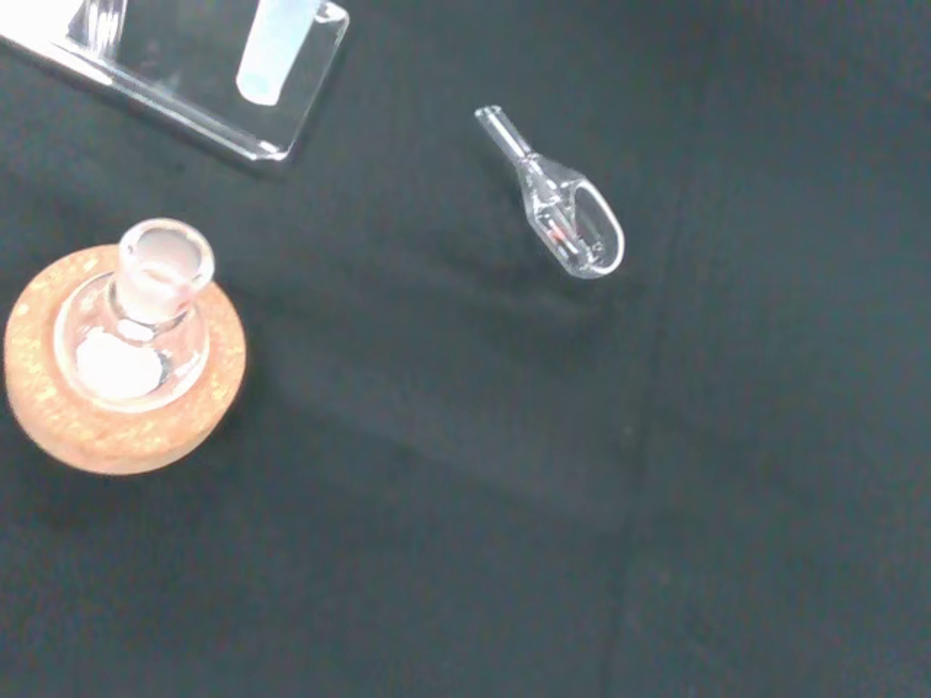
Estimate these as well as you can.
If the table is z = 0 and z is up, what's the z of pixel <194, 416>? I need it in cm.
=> Around 3 cm.
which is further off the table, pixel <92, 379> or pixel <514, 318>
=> Pixel <92, 379>.
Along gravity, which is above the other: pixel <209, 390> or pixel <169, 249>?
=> Pixel <169, 249>.
